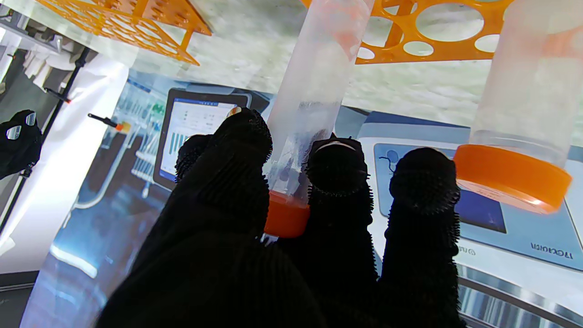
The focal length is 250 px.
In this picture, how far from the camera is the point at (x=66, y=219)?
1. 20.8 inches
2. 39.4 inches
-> 2.
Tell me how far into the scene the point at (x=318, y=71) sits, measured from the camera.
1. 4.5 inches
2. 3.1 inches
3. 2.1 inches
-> 1.
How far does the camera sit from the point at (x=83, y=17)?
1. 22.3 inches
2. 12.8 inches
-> 2.
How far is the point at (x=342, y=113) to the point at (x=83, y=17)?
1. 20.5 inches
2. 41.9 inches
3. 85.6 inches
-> 1.
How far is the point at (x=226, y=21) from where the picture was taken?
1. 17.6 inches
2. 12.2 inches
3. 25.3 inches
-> 2.
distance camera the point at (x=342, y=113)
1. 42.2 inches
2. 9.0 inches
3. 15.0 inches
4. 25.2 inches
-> 4.
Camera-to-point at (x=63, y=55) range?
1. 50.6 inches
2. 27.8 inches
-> 1.
